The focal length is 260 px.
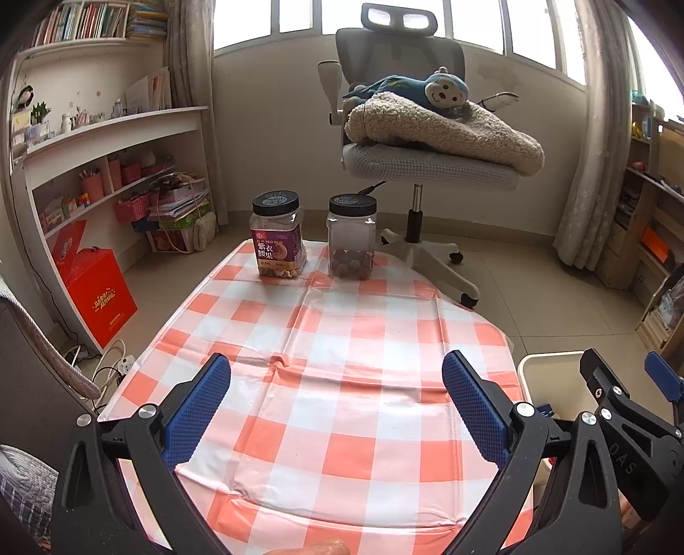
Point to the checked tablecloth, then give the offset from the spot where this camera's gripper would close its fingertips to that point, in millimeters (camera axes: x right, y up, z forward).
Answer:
(342, 342), offset (10, -60, 282)

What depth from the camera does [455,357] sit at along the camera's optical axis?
0.329ft

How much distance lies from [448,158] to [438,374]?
1.529 feet

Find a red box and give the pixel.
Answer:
[96, 290]

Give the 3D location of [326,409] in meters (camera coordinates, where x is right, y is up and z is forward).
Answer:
(-0.013, -0.164, 0.314)

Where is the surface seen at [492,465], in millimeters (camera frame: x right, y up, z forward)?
(191, -224, 222)

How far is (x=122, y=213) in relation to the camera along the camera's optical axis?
3.284 ft

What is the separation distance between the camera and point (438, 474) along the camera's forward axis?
0.747 ft

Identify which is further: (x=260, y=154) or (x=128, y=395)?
(x=260, y=154)

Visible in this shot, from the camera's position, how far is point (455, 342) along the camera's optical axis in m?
0.40

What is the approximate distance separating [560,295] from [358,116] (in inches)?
45.03

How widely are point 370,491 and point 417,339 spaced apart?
25.4 centimetres

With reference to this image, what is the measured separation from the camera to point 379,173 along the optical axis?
1.732ft

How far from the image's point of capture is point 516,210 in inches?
47.46

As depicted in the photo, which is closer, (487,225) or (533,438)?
(533,438)

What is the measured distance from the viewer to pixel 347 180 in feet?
4.25

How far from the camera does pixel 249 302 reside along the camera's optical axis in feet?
1.63

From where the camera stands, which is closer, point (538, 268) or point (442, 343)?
point (442, 343)

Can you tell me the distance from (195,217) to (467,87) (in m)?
1.29
